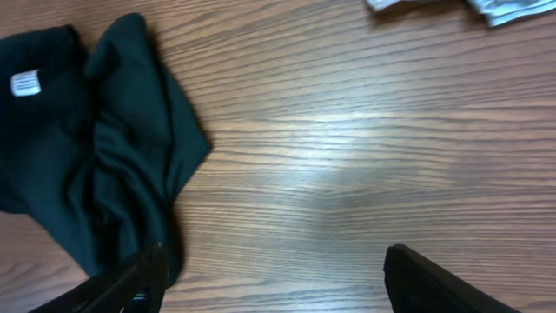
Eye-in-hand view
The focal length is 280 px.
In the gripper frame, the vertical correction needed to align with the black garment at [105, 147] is 1.5 inches down.
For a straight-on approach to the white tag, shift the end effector 10.2 inches left and 0.6 inches up.
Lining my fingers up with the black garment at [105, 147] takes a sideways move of 6.7 inches left.
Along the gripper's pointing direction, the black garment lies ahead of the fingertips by 7.2 inches.
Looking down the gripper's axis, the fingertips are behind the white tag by 8.6 inches.
